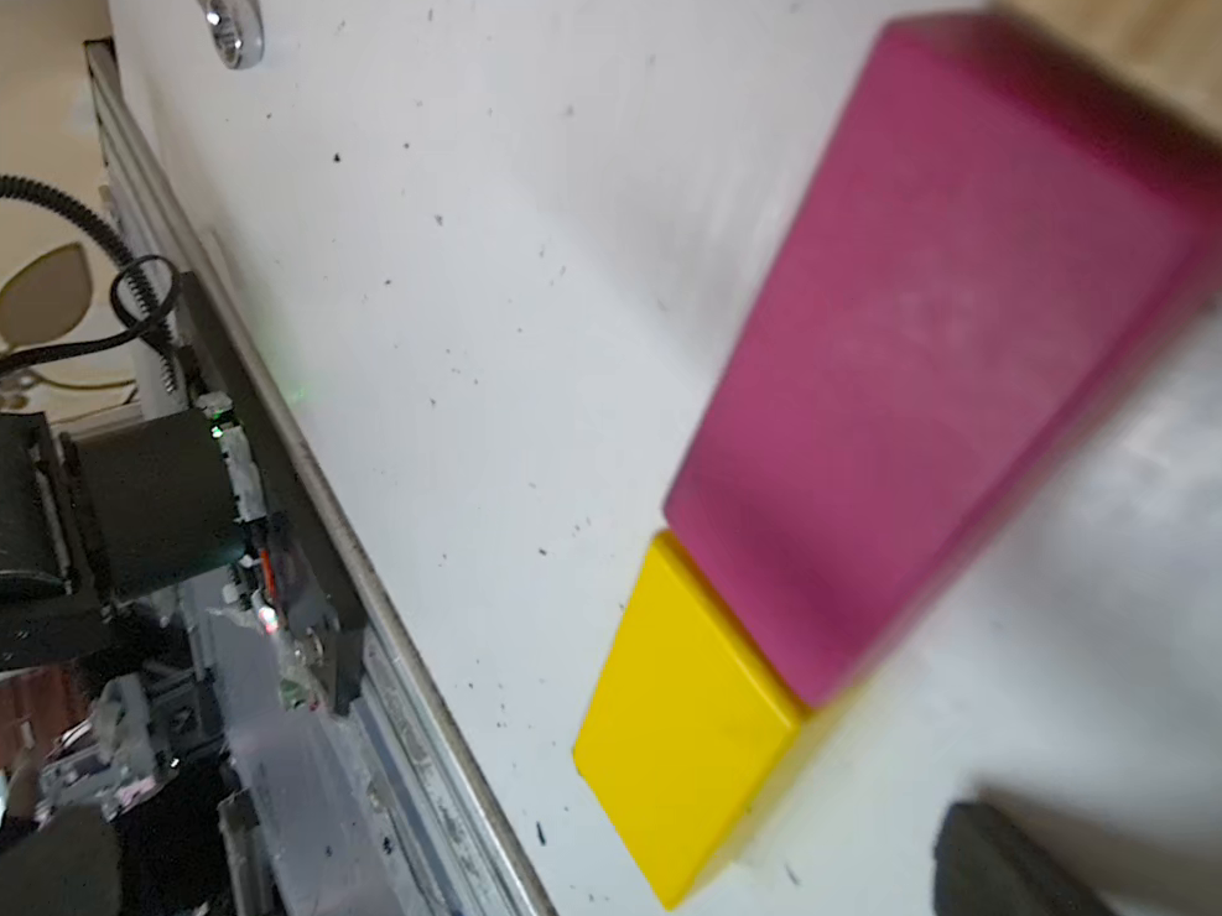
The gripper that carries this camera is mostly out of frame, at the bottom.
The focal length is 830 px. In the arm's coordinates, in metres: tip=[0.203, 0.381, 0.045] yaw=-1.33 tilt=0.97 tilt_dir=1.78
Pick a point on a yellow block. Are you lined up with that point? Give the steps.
Yellow block: at (690, 727)
Where the gripper would land if it went straight down: (692, 748)
Error right in the image ≈ -0.001 m
Error up in the image ≈ 0.002 m
Image right, in the arm's axes = (cos(yaw), sin(yaw)) = (cos(-1.33), sin(-1.33)) = (0.238, -0.971)
Image up, in the arm's axes = (-sin(yaw), cos(yaw)) = (0.971, 0.238)
Move = error right × image right + error up × image up = -0.001 × (0.238, -0.971) + 0.002 × (0.971, 0.238) = (0.002, 0.001) m
Goal = tip + move = (0.203, 0.381) + (0.002, 0.001) = (0.205, 0.382) m
Distance to move = √(0.002² + 0.001²) = 0.002 m
Lined up (within 0.02 m)? 0.002 < 0.02, so yes
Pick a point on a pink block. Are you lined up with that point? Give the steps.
Pink block: at (1020, 227)
Where the gripper would land if it went straight down: (692, 748)
Error right in the image ≈ 0.023 m
Error up in the image ≈ 0.069 m
Image right, in the arm's axes = (cos(yaw), sin(yaw)) = (cos(-1.33), sin(-1.33)) = (0.238, -0.971)
Image up, in the arm's axes = (-sin(yaw), cos(yaw)) = (0.971, 0.238)
Move = error right × image right + error up × image up = 0.023 × (0.238, -0.971) + 0.069 × (0.971, 0.238) = (0.072, -0.006) m
Goal = tip + move = (0.203, 0.381) + (0.072, -0.006) = (0.275, 0.375) m
Distance to move = √(0.072² + (-0.006)²) = 0.072 m
Lined up (within 0.02 m)? 0.072 ≥ 0.02, so no
